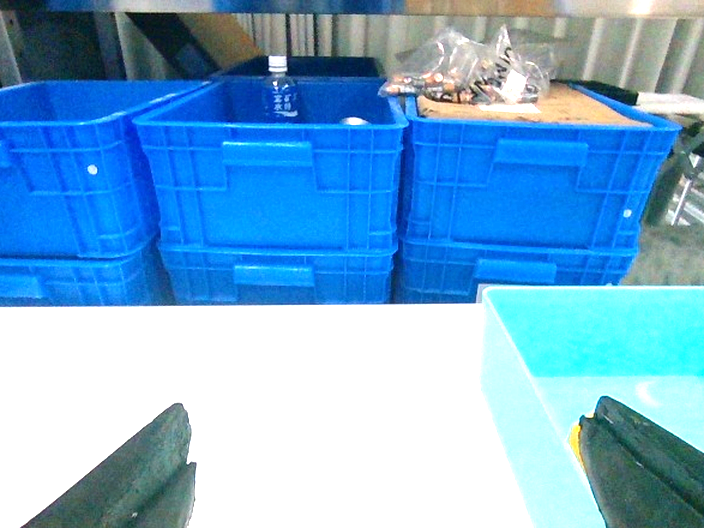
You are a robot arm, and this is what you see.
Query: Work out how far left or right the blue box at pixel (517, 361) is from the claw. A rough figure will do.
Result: 11 cm to the right
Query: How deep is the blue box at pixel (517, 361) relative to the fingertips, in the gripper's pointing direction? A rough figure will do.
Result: 20 cm
